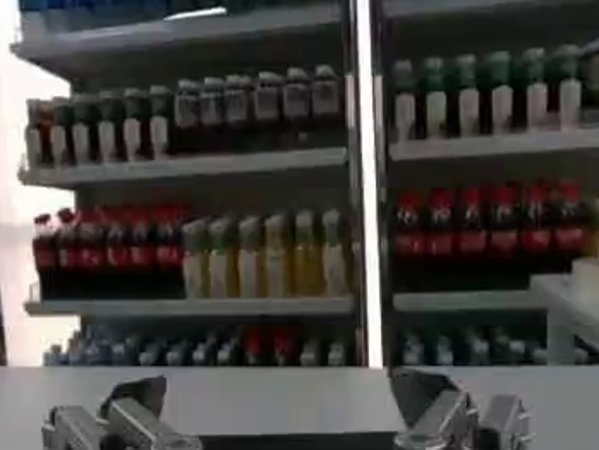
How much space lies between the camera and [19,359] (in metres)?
2.227

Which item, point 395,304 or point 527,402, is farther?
point 395,304

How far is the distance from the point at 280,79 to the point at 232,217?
14.80 inches

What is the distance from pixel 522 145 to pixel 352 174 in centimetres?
40.7

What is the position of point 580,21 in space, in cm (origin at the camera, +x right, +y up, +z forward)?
(69.8, 50.2, 148.6)

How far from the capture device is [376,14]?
4.143 ft

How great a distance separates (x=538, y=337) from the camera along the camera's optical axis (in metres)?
1.409

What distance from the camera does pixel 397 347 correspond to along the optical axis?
1.435m

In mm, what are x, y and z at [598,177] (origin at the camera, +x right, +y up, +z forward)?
(820, 127, 1619)

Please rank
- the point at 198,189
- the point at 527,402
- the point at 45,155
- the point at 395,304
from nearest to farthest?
1. the point at 527,402
2. the point at 395,304
3. the point at 45,155
4. the point at 198,189

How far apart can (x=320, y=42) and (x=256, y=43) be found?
0.168 meters

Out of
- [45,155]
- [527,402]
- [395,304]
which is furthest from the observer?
[45,155]

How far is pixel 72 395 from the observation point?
584 mm

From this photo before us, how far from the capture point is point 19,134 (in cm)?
218.2

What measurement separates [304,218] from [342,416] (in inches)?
36.89

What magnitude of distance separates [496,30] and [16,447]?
4.848 ft

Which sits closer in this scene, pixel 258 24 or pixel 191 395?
pixel 191 395

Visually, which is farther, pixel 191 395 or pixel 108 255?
pixel 108 255

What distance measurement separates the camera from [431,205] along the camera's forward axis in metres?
1.390

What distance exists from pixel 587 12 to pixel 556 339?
80.4 centimetres

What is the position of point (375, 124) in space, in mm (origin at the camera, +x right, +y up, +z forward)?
(159, 212, 1247)

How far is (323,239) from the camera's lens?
142.9 centimetres

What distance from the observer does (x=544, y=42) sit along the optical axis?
1.577 metres
